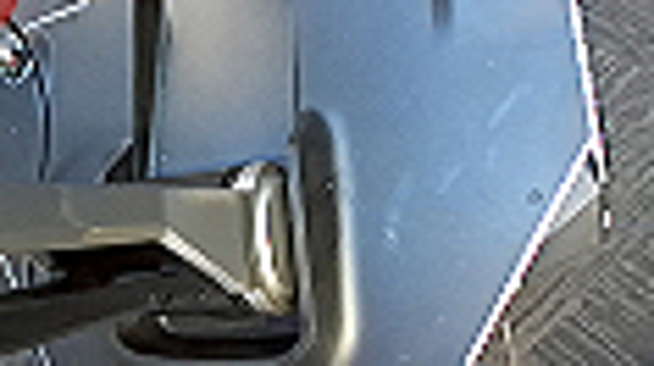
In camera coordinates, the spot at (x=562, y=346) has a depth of 63.8cm.
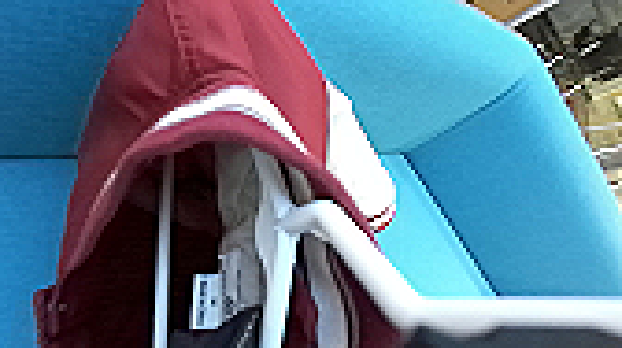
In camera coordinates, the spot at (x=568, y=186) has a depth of 70.0cm.
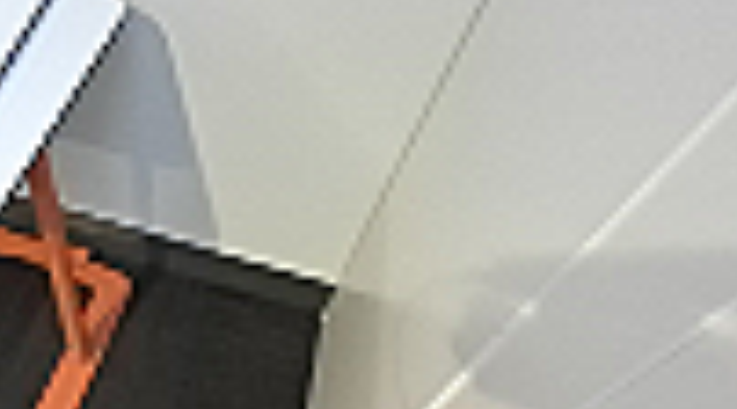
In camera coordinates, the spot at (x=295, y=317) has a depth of 134.8cm.
